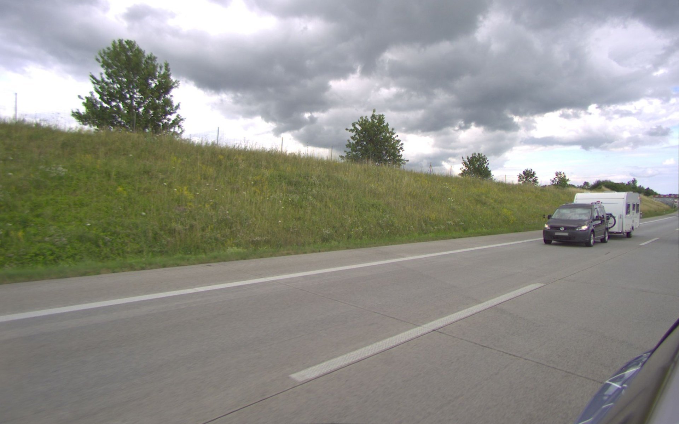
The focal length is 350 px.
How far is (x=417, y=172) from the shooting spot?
3446cm

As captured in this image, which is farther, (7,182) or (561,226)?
(561,226)

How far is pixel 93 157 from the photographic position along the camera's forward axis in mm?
16121

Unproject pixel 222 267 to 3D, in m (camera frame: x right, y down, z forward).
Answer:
(-2.75, 1.39, 8.57)

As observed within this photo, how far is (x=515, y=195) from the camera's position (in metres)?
43.0

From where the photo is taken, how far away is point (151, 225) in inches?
499

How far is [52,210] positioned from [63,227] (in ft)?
3.41

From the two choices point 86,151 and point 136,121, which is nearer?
point 86,151

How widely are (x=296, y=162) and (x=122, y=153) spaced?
10.9m

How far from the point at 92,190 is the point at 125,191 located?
42.9 inches

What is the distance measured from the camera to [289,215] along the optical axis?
17217mm

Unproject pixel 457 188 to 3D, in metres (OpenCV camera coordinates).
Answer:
(12.41, -1.93, 35.54)

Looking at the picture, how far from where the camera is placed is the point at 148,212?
13.4m

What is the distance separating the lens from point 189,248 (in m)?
12.4

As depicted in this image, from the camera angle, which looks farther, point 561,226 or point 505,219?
point 505,219

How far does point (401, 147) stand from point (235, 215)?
26.5 meters

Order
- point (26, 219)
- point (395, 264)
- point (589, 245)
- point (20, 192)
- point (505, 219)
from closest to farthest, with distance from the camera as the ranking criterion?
point (395, 264), point (26, 219), point (20, 192), point (589, 245), point (505, 219)

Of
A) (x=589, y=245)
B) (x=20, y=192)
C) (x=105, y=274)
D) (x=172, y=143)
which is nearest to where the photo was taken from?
(x=105, y=274)

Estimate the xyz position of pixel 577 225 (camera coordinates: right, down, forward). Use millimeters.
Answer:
(9928, 709, 14352)

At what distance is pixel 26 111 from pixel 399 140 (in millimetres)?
33258

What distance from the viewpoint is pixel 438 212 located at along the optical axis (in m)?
24.6

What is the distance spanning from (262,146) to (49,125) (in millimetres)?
11441

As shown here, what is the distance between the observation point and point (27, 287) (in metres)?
6.34
